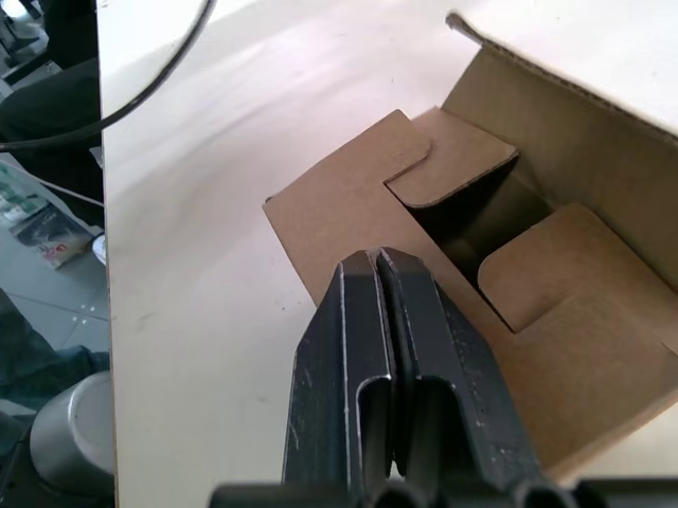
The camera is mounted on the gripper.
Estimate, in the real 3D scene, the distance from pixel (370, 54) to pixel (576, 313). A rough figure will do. 0.24 meters
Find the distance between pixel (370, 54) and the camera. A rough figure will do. 0.27 meters
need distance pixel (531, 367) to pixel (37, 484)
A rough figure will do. 0.35 meters
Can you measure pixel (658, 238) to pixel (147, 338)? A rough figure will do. 0.21 meters
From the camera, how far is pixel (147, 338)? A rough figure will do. 0.21 meters
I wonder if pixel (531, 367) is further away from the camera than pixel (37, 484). no
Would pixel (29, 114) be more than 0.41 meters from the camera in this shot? yes
